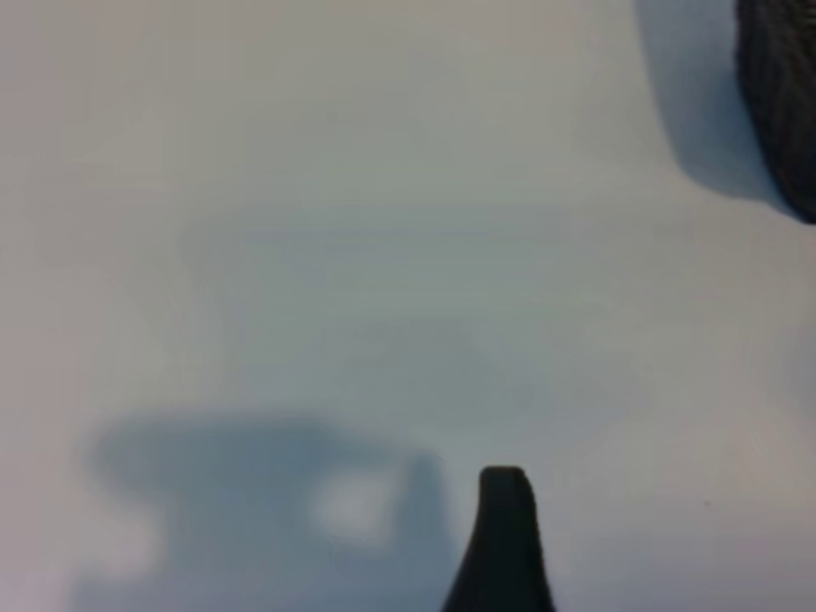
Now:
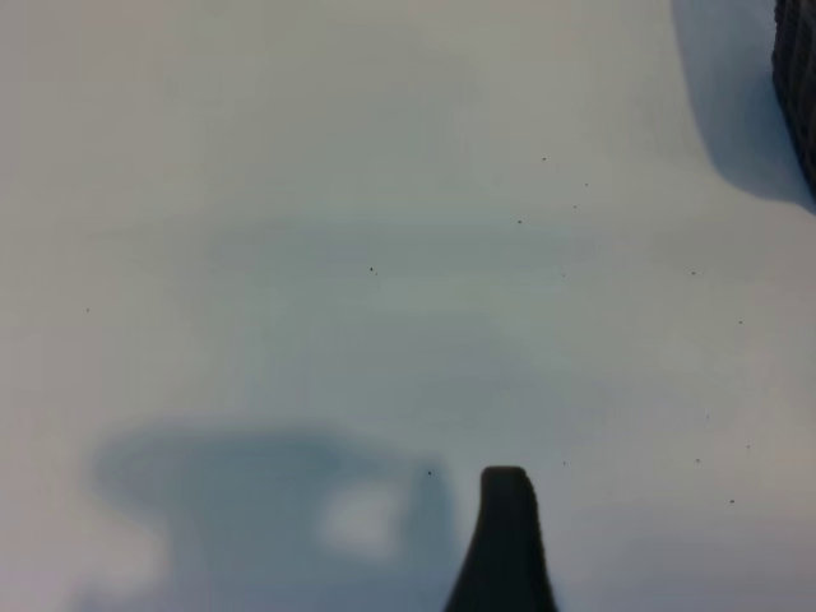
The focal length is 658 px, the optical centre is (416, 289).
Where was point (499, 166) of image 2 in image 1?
[475, 172]
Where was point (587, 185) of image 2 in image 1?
[560, 187]
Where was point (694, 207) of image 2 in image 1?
[663, 204]
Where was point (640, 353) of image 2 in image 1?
[617, 348]
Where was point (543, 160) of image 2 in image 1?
[518, 164]
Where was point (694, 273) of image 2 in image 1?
[665, 268]
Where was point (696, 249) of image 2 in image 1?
[667, 245]
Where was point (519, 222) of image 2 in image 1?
[497, 226]
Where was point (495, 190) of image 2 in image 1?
[472, 196]
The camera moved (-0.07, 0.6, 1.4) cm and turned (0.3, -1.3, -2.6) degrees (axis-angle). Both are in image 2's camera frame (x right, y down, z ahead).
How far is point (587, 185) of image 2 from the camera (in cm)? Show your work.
In image 1: (560, 187)
Lens distortion: small
Without the rotation = (560, 187) rotated by (-0.3, 1.3, 2.6) degrees = (580, 197)
Disparity in y = 197 - 185 = 12 px
Pixels from centre = 197 - 289 = -92 px
Depth = (focal length · move down - pixels from centre · move ahead) / disparity = (658 · 0.6 - (-92) · 1.4) / 12 = (394.8 - (-128.8)) / 12 = 523.6 / 12 = 43.6 cm
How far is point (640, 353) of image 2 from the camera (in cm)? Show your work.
In image 1: (617, 348)
Lens distortion: small
Without the rotation = (617, 348) rotated by (-0.3, 1.3, 2.6) degrees = (631, 361)
Disparity in x = 631 - 640 = -9 px, too small to triangulate
Depth ≈ 37.4 cm
